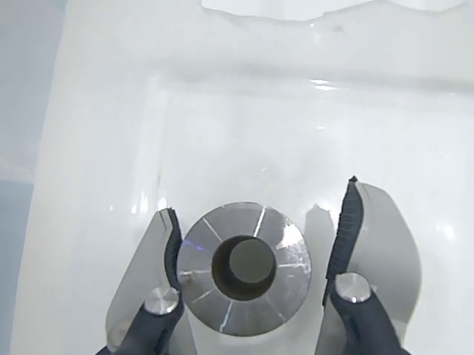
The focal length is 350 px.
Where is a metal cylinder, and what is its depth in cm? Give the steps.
Pixel: (244, 264)
Endpoints: (231, 203), (256, 334)
Apparent size = sqrt((256 - 231)^2 + (334 - 203)^2) = 133 px
Actual size: about 3.7 cm
Depth = focal length * actual size / apparent size = 350 * 3.7 / 133 = 9.7 cm
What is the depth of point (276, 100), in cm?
15.4
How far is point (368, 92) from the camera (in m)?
0.153
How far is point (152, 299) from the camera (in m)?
0.088
